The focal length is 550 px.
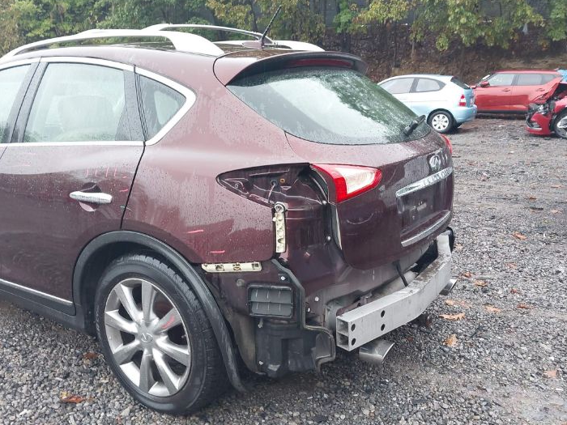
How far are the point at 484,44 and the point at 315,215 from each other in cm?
2348

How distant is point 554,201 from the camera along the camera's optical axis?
6.98 metres

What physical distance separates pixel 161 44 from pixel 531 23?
22.4 meters

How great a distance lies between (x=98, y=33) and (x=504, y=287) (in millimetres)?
3489

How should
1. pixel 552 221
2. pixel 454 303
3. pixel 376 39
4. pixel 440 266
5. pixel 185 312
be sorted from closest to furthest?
pixel 185 312
pixel 440 266
pixel 454 303
pixel 552 221
pixel 376 39

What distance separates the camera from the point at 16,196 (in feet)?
10.3

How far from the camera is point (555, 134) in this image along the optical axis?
12.5 meters

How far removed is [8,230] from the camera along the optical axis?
127 inches

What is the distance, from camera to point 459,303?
4.07 metres

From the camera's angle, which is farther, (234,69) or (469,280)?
(469,280)

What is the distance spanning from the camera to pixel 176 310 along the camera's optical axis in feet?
8.56

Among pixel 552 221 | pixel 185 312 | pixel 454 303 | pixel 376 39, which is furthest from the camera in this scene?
pixel 376 39

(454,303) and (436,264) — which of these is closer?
(436,264)

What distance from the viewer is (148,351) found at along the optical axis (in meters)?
2.77

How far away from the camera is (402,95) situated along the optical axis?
14715mm

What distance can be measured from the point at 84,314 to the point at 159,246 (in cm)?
81

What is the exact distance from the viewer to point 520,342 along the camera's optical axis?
350 centimetres

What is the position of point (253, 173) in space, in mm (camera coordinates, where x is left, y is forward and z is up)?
(131, 2417, 171)

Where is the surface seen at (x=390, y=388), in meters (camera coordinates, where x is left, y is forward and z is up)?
(-0.58, 3.04, -0.96)

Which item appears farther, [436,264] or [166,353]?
[436,264]

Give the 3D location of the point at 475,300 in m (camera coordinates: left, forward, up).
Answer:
(-1.43, 4.14, -0.66)

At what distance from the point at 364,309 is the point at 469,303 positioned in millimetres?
1815

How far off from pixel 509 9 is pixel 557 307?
19.3 meters
